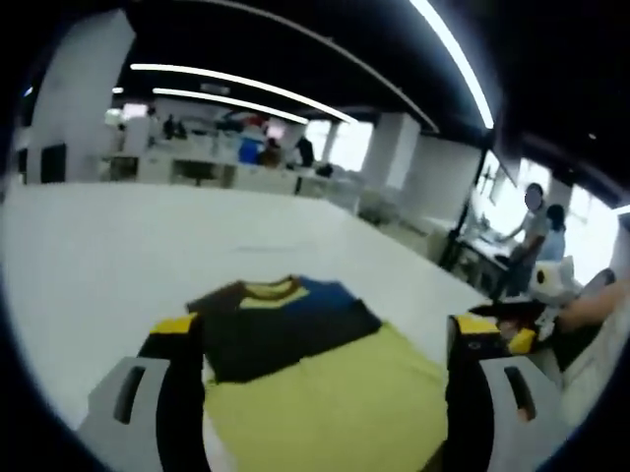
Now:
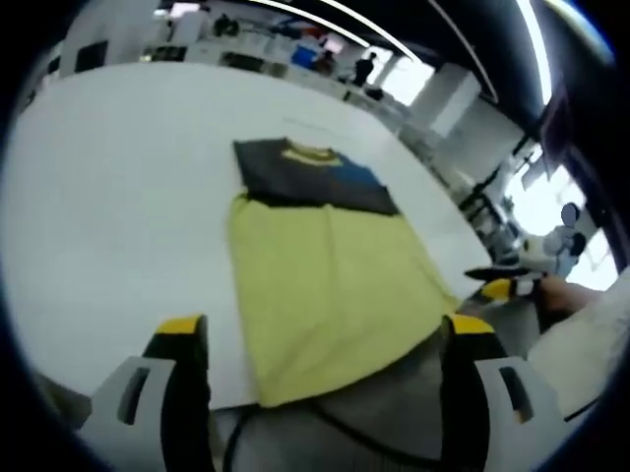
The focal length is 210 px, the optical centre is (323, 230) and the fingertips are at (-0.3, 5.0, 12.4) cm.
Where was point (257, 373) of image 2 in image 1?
out of view
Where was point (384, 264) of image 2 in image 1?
[380, 394]
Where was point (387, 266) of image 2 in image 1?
[384, 396]
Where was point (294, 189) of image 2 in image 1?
[263, 354]
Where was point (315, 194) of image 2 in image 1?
[286, 350]
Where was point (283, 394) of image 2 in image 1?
out of view
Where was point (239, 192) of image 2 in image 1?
[207, 376]
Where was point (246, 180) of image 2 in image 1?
[210, 360]
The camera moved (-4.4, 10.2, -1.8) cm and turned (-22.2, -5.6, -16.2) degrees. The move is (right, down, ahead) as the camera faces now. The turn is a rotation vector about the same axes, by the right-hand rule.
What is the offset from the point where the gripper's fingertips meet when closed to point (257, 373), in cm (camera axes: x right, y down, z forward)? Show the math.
Same point in image 1: out of view, so can't triangulate
Depth by eye ≈ 13.8 cm
Right of the camera ≈ -5.4 cm
Down from the camera ≈ 11.9 cm
From the fingertips = (right, down, depth) - fingertips = (-5.4, 11.9, 13.8) - (-0.3, 5.0, 12.4) = (-5.1, 6.9, 1.4) cm
Would the fingertips close on that exact spot? no
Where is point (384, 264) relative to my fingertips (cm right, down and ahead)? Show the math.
Same point in image 1: (380, 394)
Lens distortion: too large to triangulate
Depth by eye ≈ 31.2 cm
Right of the camera ≈ 9.5 cm
Down from the camera ≈ 5.2 cm
From the fingertips = (right, down, depth) - fingertips = (9.5, 5.2, 31.2) - (-0.3, 5.0, 12.4) = (9.8, 0.2, 18.8) cm
Would the fingertips close on that exact spot? no
